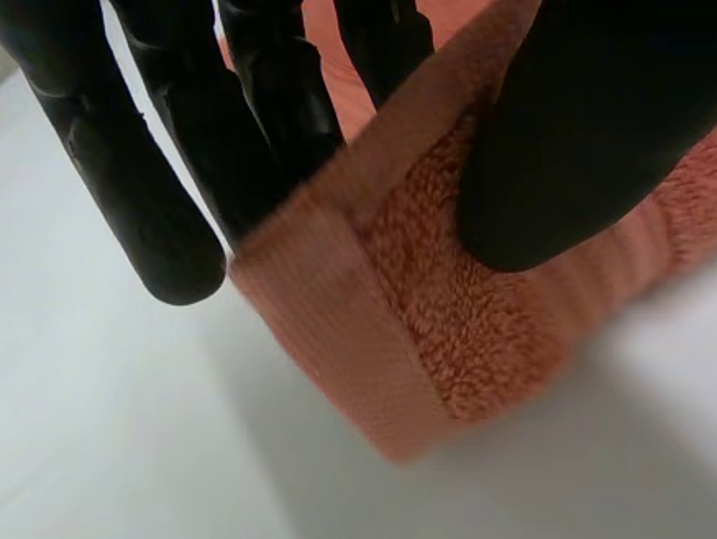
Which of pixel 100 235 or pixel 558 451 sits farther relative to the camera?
pixel 100 235

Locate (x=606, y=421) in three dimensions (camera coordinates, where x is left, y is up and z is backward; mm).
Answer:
(-60, -37, -154)

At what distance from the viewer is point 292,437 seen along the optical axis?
0.635ft

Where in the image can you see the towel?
(450,321)

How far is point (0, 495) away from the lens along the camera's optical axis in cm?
24.7

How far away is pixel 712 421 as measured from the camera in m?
0.144

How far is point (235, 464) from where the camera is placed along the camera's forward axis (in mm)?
198

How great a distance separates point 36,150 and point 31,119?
0.225ft

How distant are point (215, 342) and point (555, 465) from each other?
0.419 feet

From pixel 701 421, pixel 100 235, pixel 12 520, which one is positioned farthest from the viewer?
pixel 100 235

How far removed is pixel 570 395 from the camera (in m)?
0.162

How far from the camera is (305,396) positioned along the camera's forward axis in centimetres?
19.9

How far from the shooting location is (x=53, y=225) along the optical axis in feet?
1.185

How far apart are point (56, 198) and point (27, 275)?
60 mm

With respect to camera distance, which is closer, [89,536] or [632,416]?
[632,416]

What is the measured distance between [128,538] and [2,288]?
203mm

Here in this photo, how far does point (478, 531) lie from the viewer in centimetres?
15.5

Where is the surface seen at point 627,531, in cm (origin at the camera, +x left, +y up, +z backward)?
(-6.0, -5.8, -14.1)
